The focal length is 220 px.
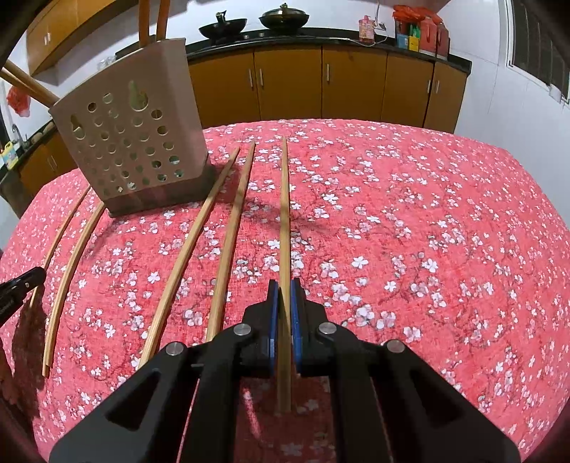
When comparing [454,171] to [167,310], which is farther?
[454,171]

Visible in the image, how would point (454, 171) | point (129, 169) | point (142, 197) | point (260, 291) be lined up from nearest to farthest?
1. point (260, 291)
2. point (129, 169)
3. point (142, 197)
4. point (454, 171)

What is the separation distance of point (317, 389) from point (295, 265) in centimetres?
7.8

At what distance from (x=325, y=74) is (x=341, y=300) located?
4.265 feet

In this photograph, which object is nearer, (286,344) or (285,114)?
(286,344)

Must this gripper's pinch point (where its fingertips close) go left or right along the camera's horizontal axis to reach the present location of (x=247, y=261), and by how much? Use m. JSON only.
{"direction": "left", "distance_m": 0.025}

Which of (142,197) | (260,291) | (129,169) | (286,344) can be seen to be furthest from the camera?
(142,197)

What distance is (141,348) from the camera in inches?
4.05

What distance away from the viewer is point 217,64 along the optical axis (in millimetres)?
905

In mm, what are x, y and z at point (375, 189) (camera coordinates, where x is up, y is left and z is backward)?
(39, -84, -188)

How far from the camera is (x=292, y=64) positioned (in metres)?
0.951

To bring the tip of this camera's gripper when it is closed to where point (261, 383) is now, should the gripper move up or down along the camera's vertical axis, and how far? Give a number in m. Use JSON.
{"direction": "down", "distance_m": 0.042}

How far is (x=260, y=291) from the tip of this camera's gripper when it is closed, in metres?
0.016

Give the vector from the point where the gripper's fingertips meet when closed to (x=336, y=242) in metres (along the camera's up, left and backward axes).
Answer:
(0.029, -0.035, -0.021)

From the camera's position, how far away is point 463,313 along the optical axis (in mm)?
103

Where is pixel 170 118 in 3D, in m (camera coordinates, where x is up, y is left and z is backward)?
(0.081, 0.082, -0.128)

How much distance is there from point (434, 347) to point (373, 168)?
177 millimetres

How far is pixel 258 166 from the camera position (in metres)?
0.217

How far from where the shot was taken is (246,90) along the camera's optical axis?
1055mm

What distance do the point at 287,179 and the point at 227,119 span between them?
1.214 meters

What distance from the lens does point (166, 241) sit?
0.521 feet

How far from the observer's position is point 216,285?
0.132 meters

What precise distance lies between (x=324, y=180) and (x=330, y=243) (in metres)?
0.072

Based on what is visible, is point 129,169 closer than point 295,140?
Yes

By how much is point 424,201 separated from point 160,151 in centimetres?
23.4

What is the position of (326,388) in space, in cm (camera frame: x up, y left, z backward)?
(-8.1, -2.2, -9.0)

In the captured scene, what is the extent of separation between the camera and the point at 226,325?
115 millimetres
